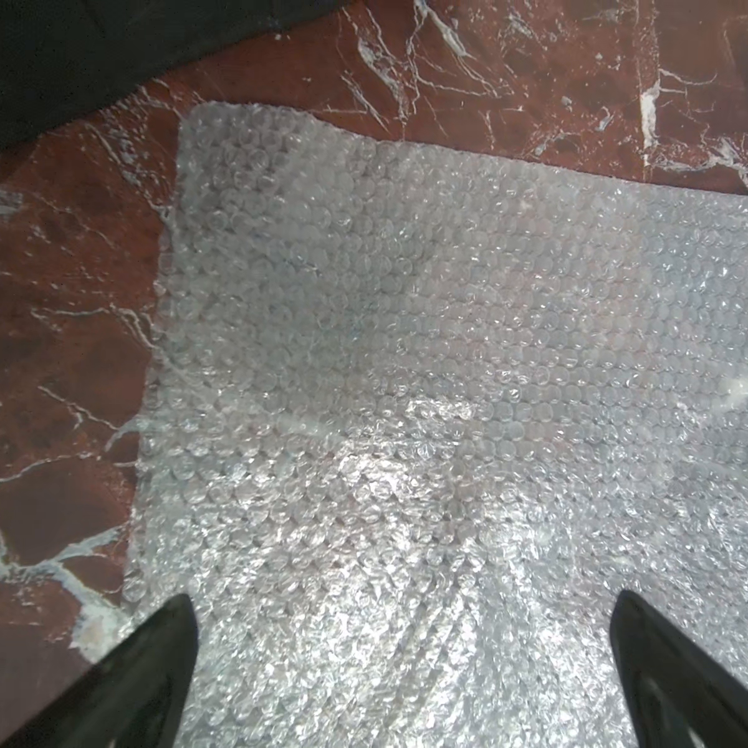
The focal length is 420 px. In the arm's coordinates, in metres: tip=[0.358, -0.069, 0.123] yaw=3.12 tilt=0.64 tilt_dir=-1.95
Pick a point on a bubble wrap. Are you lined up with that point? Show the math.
Bubble wrap: pixel (497, 393)
Spot straight below the gripper: (345, 515)
Gap right in the image ≈ 0.079 m
Gap up in the image ≈ 0.055 m
Image right, in the arm's axes = (cos(yaw), sin(yaw)) = (cos(3.12), sin(3.12)) = (-1.000, 0.022)
Image up, in the arm's axes = (-sin(yaw), cos(yaw)) = (-0.022, -1.000)
Move = gap right × image right + gap up × image up = 0.079 × (-1.000, 0.022) + 0.055 × (-0.022, -1.000) = (-0.080, -0.053) m
New position = tip + move = (0.358, -0.069) + (-0.080, -0.053) = (0.278, -0.122) m
Distance to move = √((-0.080)² + (-0.053)²) = 0.096 m
Lined up (within 0.02 m)? 0.096 ≥ 0.02, so no
